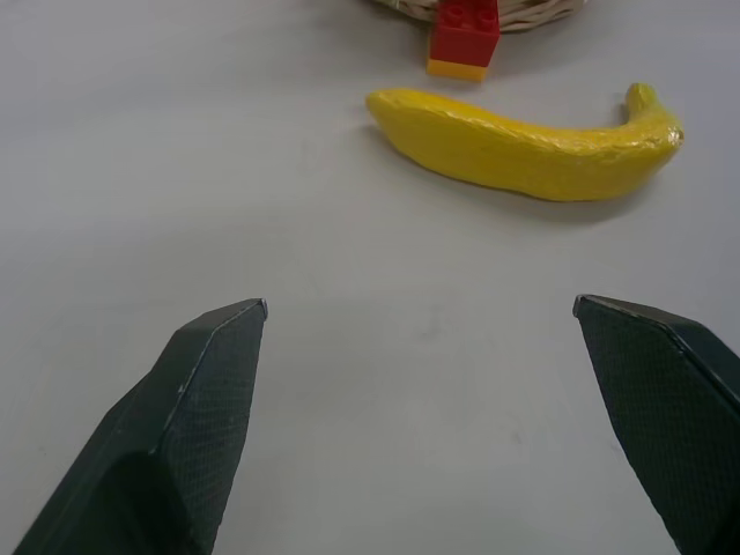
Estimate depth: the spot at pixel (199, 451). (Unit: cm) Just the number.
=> 6.4
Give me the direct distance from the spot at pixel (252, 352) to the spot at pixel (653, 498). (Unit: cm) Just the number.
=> 7.4
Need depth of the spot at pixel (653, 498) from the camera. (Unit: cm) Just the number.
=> 7.3
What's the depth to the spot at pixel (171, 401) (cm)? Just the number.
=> 6.0
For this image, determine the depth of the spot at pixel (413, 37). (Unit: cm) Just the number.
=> 26.1
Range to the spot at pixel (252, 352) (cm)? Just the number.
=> 9.1
